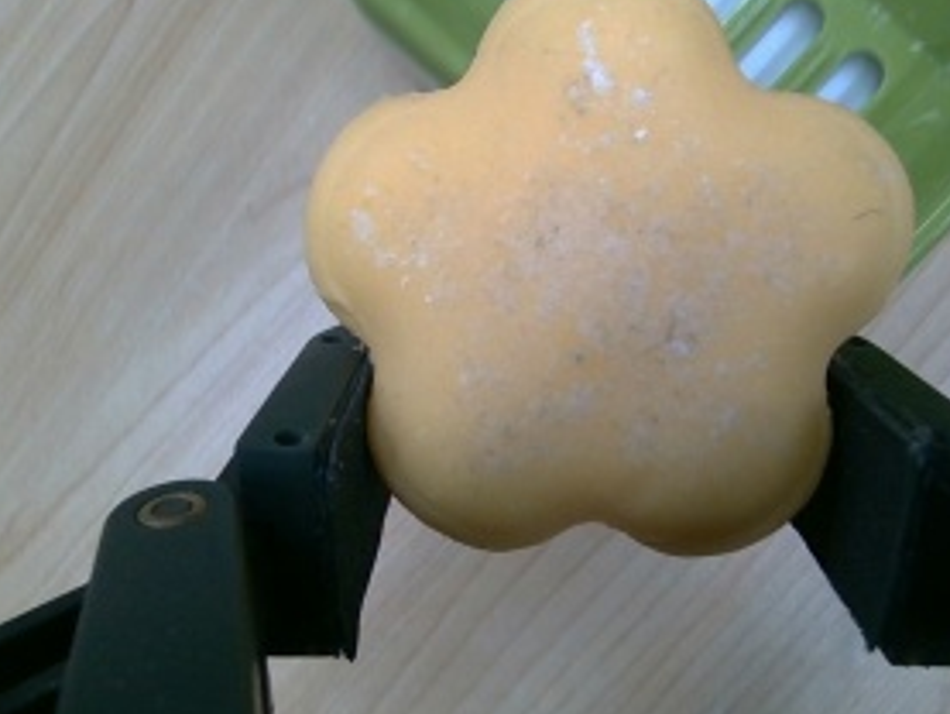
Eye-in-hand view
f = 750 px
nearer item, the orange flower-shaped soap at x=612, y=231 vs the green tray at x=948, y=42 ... the orange flower-shaped soap
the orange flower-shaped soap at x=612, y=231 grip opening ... 6 centimeters
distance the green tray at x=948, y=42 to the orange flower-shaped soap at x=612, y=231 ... 11 centimeters
